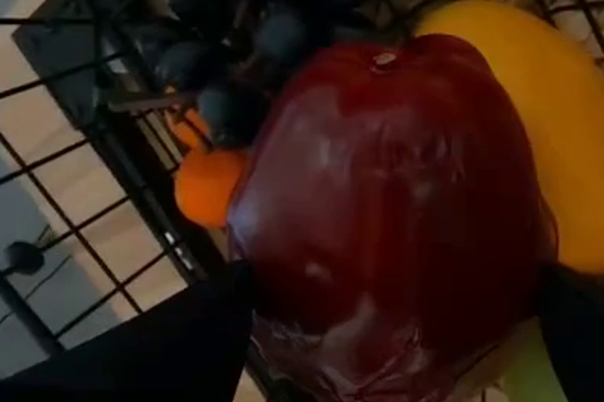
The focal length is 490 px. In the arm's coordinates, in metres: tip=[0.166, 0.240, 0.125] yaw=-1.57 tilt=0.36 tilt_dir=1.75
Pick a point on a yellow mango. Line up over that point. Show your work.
Yellow mango: pixel (583, 124)
Going straight down, the gripper lands at: (403, 289)
Offset right in the image: about 0.036 m
Offset up in the image: about 0.024 m
Image right, in the arm's axes = (cos(yaw), sin(yaw)) = (cos(-1.57), sin(-1.57)) = (0.001, -1.000)
Image up, in the arm's axes = (-sin(yaw), cos(yaw)) = (1.000, 0.001)
Move = offset right * image right + offset up * image up = 0.036 * (0.001, -1.000) + 0.024 * (1.000, 0.001) = (0.024, -0.036) m
Goal = tip + move = (0.166, 0.240) + (0.024, -0.036) = (0.190, 0.204) m
Length of the move = sqrt(0.024^2 + (-0.036)^2) = 0.043 m
Lined up to begin with (within 0.02 m)? 0.043 >= 0.02, so no
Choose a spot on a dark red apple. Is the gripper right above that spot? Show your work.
Dark red apple: pixel (385, 215)
Going straight down, the gripper lands at: (403, 289)
Offset right in the image: about 0.000 m
Offset up in the image: about 0.025 m
Image right, in the arm's axes = (cos(yaw), sin(yaw)) = (cos(-1.57), sin(-1.57)) = (0.001, -1.000)
Image up, in the arm's axes = (-sin(yaw), cos(yaw)) = (1.000, 0.001)
Move = offset right * image right + offset up * image up = 0.000 * (0.001, -1.000) + 0.025 * (1.000, 0.001) = (0.025, 0.000) m
Goal = tip + move = (0.166, 0.240) + (0.025, 0.000) = (0.191, 0.240) m
Length of the move = sqrt(0.025^2 + 0.000^2) = 0.025 m
Lined up (within 0.02 m)? 0.025 >= 0.02, so no
